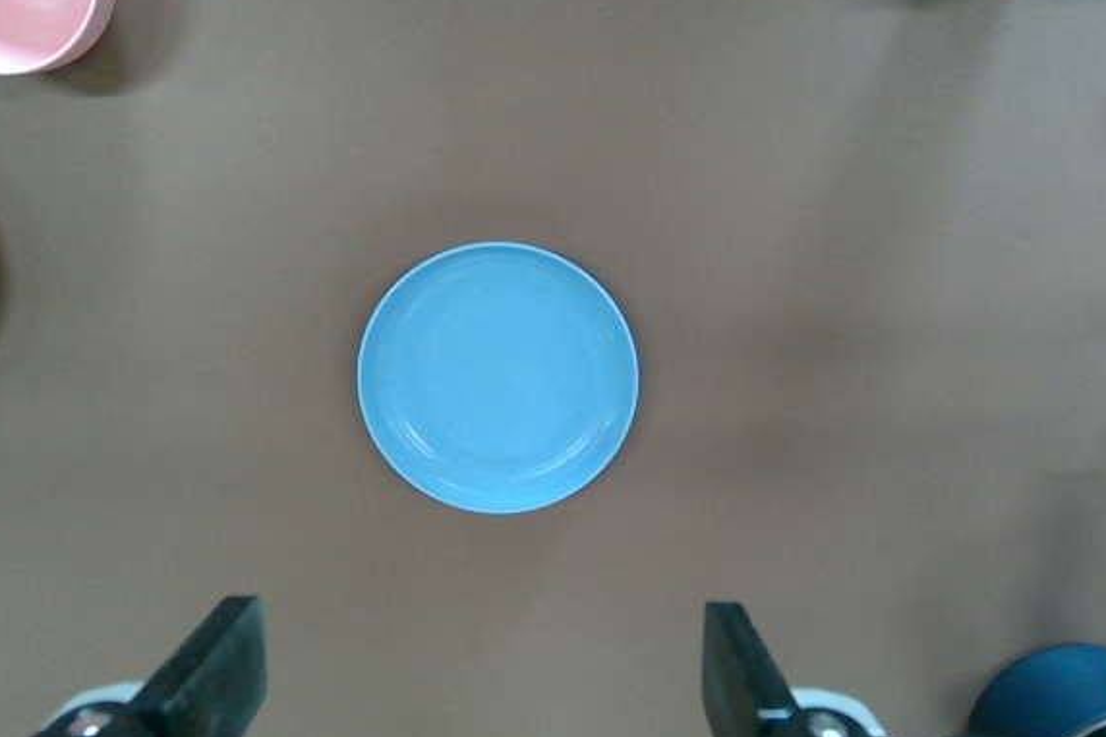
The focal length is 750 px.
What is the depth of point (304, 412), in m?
0.561
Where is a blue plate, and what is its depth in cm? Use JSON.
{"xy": [499, 362], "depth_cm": 54.5}
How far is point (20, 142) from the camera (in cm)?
52.1
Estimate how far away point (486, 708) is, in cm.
61.2
